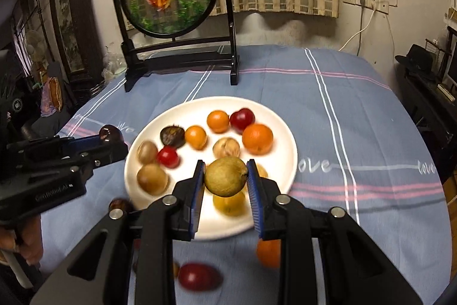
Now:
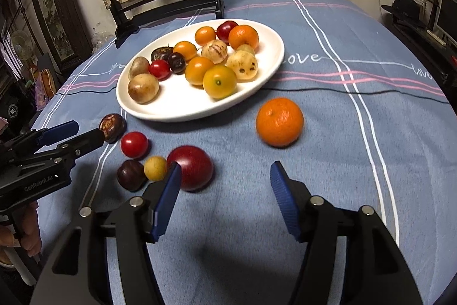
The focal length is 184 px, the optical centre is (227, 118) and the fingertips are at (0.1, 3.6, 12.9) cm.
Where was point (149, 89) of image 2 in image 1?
[158, 184]
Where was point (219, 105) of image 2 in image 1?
[227, 234]
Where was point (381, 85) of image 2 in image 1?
[382, 202]
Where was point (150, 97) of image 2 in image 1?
[159, 191]
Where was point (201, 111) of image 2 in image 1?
[209, 236]
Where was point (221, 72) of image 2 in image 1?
[231, 200]
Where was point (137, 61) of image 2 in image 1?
[146, 147]
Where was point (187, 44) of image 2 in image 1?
[198, 130]
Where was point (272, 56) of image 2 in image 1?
[283, 166]
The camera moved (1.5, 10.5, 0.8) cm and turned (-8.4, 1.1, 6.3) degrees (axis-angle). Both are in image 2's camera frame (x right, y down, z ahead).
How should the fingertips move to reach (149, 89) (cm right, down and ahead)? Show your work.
Match in image 1: (158, 184)
Lens distortion: too large to triangulate
Depth ≈ 22.6 cm
Right of the camera ≈ -10.3 cm
Down from the camera ≈ -3.9 cm
Offset = (right, down, depth) - fingertips = (-10.3, -3.9, 22.6) - (0.1, 3.6, 12.9) = (-10.4, -7.5, 9.7) cm
If I closed now, would that point be between the fingertips? no
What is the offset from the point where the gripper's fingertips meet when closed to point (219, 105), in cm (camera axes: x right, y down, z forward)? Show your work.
Match in image 1: (227, 234)
Lens distortion: too large to triangulate
Depth ≈ 17.1 cm
Right of the camera = (x - centre x) × depth / focal length = (219 - 227) × 17.1 / 184 = -0.7 cm
Down from the camera = (y - centre y) × depth / focal length = (105 - 118) × 17.1 / 184 = -1.2 cm
Offset = (right, down, depth) - fingertips = (-0.7, -1.2, 17.1) - (0.1, 3.6, 12.9) = (-0.8, -4.8, 4.2) cm
If I closed now, would that point be between the fingertips? no
